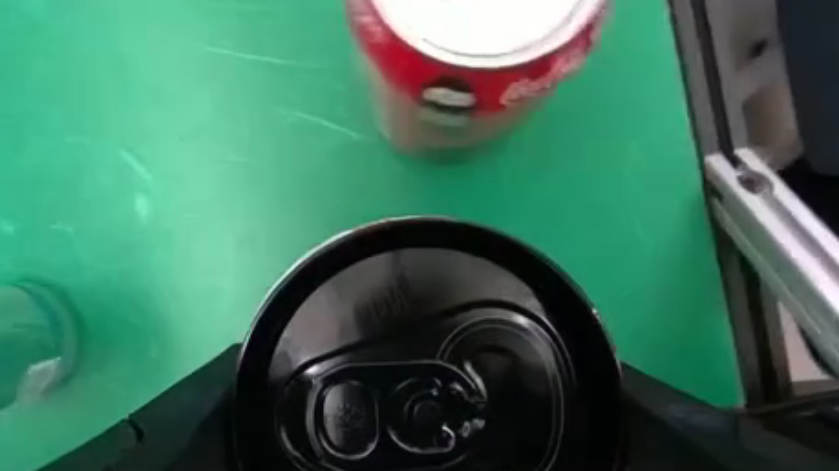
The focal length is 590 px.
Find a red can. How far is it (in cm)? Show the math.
Pixel: (476, 8)
Opposite edges: (359, 42), (594, 42)
Apparent size = 594 - 359 = 235 px
True size ≈ 5.7 cm
Distance from the camera = focal length · true size / apparent size = 590 · 5.7 / 235 = 14.3 cm
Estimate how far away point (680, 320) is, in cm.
26.3
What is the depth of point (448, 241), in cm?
8.8
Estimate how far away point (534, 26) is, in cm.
13.3
